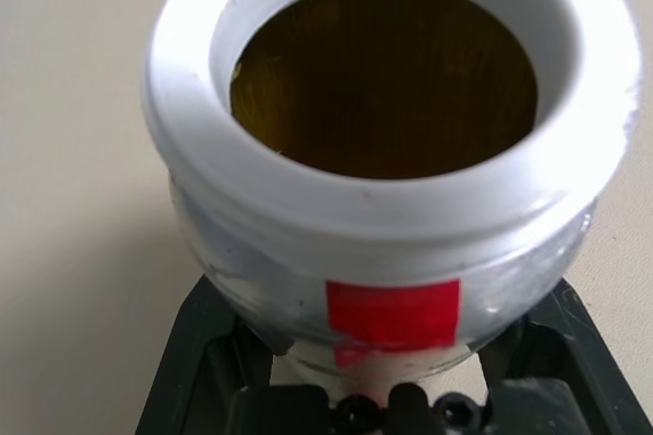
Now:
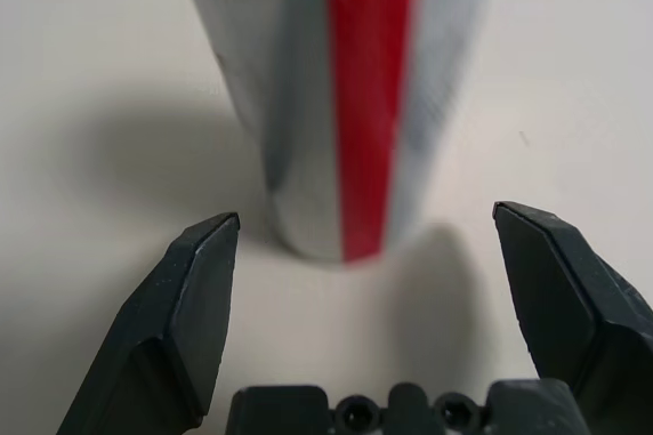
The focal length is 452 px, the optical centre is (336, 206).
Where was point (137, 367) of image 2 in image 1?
on the gripper
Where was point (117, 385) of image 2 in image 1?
on the gripper
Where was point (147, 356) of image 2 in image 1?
on the gripper
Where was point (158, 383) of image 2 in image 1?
on the gripper
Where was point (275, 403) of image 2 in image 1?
on the gripper
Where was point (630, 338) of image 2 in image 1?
on the gripper
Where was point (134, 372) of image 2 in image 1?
on the gripper
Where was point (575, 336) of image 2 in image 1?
on the gripper
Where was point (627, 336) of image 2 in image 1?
on the gripper
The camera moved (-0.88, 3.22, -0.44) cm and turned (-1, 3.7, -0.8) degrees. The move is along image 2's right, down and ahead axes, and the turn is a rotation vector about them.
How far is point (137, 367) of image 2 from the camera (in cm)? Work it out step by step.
Match in image 1: it moves with the camera, so can't triangulate
Estimated depth ≈ 7.3 cm
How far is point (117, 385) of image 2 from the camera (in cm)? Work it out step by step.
Match in image 1: it moves with the camera, so can't triangulate
Estimated depth ≈ 6.8 cm
